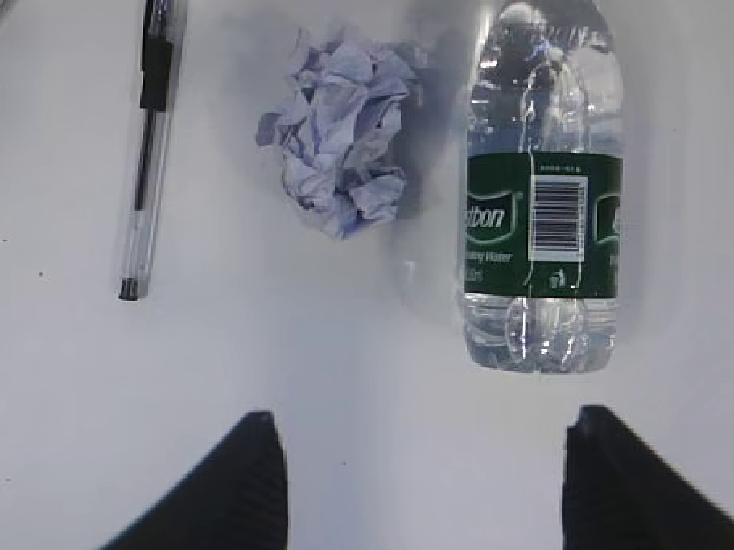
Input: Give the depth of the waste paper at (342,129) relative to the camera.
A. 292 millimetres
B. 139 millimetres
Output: A
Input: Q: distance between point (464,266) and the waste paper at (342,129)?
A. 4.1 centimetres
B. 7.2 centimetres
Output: B
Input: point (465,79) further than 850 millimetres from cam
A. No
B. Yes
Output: A
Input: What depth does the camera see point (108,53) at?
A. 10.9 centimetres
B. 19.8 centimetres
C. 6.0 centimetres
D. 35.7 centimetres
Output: D
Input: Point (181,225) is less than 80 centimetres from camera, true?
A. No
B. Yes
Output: B
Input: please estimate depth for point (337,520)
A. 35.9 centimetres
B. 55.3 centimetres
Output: A
